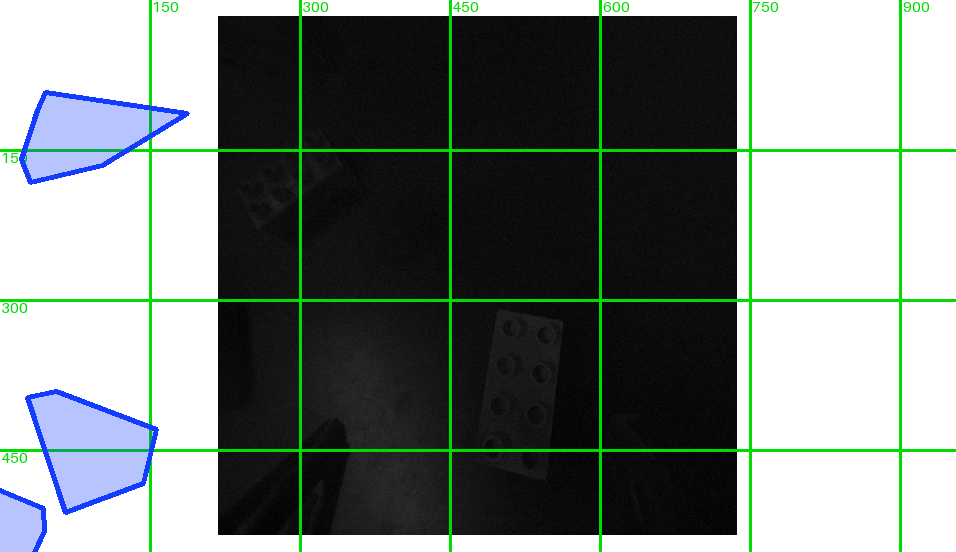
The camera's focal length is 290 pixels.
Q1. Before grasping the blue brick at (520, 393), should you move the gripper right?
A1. yes

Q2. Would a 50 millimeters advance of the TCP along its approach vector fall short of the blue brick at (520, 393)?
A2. no

